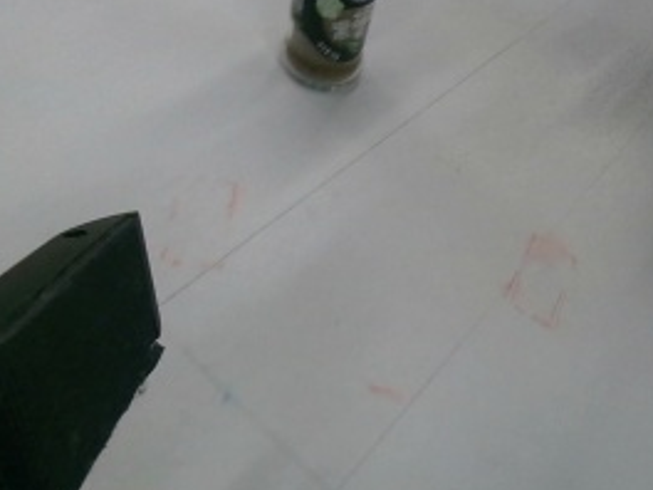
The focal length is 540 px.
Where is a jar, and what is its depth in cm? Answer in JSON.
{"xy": [327, 40], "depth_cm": 24.2}
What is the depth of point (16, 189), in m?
0.204
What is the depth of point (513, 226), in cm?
25.8
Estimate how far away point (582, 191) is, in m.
0.282
